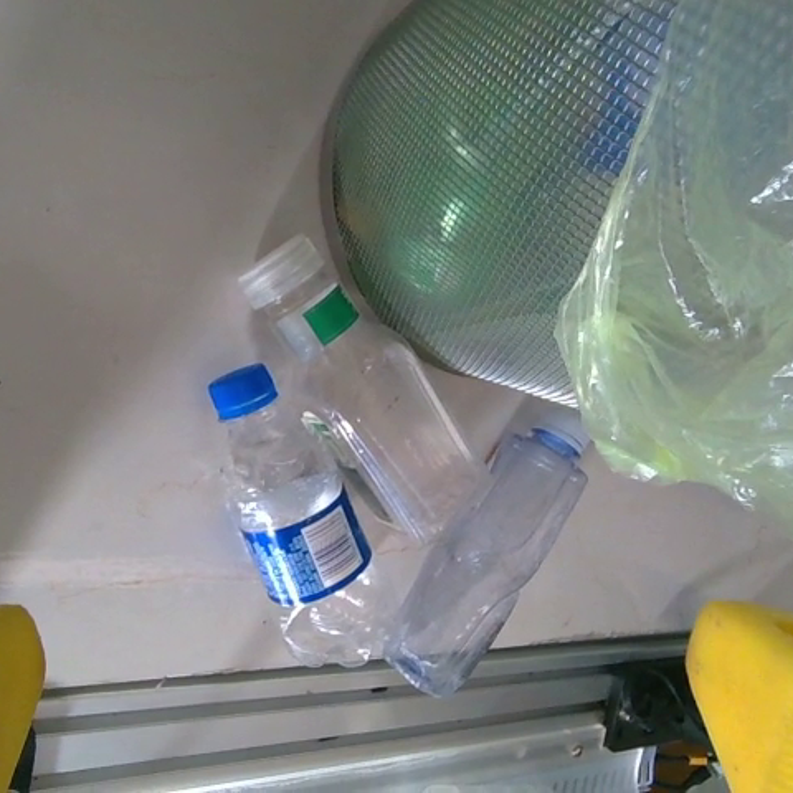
Prompt: Which edge of the image, left or right, is the gripper closer to than the blue cap @ [246, 389] is? Format: JSON
Response: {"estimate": "right"}

Prompt: If this photo were rotated a quarter turn clockwise, which part would the blue cap @ [246, 389] end up in, bottom or top? Format: JSON
Response: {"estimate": "top"}

